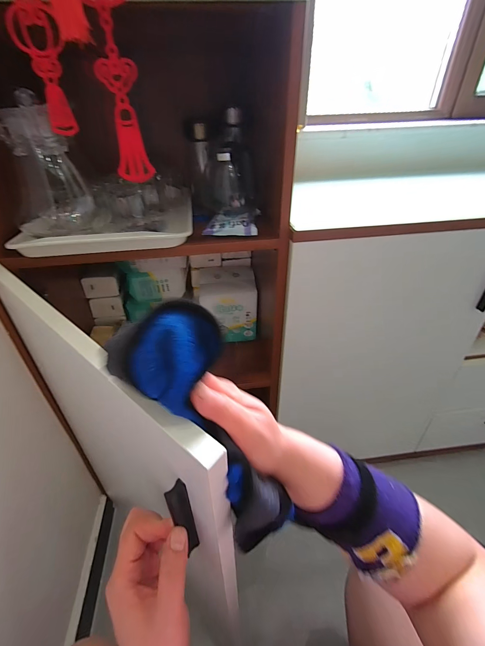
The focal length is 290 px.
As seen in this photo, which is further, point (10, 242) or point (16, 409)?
point (16, 409)

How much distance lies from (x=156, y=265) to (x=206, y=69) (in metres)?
0.44

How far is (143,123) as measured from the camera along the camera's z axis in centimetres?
61.8

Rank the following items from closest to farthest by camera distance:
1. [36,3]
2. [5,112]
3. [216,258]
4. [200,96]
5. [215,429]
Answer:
1. [215,429]
2. [36,3]
3. [5,112]
4. [200,96]
5. [216,258]

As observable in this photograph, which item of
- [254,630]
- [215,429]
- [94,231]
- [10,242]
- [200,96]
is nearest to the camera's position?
[215,429]

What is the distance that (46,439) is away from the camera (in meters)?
0.61

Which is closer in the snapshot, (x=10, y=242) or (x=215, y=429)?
(x=215, y=429)

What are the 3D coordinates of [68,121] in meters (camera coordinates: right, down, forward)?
(-0.222, -0.257, 0.345)

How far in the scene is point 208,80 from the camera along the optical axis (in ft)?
1.88

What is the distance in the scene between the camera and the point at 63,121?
34.3 centimetres

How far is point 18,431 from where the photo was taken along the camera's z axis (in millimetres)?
540

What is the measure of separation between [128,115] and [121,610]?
1.650 feet

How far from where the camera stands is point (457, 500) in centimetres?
99.3

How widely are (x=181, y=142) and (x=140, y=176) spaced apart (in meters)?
0.34

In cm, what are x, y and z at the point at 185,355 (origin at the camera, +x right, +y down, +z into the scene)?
(-4.0, 2.0, 20.2)

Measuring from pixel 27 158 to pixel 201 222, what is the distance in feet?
1.31

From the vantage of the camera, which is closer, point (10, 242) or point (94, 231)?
point (10, 242)

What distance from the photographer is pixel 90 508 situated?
792 mm

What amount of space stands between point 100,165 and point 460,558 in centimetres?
66.4

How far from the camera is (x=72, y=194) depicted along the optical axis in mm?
455

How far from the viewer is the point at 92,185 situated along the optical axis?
0.47m

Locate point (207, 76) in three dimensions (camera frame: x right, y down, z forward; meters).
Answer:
(-0.075, -0.513, 0.567)

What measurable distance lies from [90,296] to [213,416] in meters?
0.72
